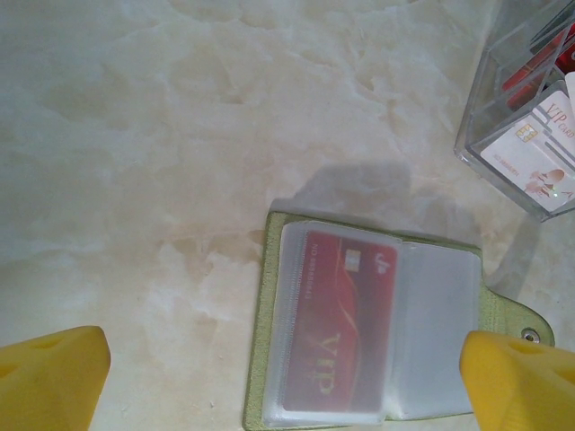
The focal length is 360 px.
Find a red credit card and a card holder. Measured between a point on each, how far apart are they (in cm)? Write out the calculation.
Red credit card: pixel (338, 352), depth ≈ 17.9 cm
Card holder: pixel (428, 298), depth ≈ 20.4 cm
Gap across the image ≈ 6.0 cm
Depth gap = 20.4 − 17.9 = 2.5 cm
Distance = √(gap across the image² + depth gap²) = √(6.0² + 2.5²) = 6.5 cm
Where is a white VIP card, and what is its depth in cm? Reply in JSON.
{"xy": [534, 153], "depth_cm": 23.5}
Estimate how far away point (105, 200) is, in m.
0.149
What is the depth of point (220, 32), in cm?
17.7
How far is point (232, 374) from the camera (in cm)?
16.5
